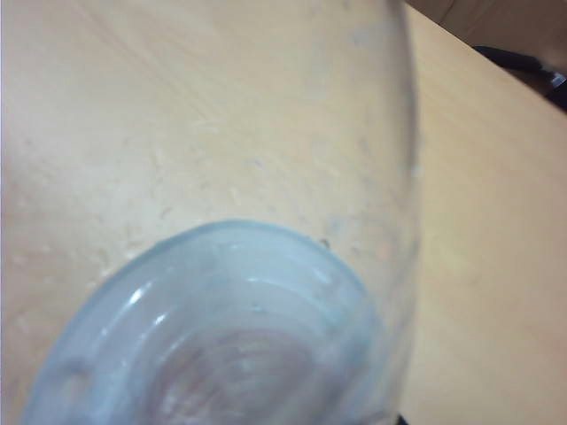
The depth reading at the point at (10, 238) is 8.1 inches.
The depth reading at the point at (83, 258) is 8.4 inches.
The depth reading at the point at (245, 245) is 10.0 inches.
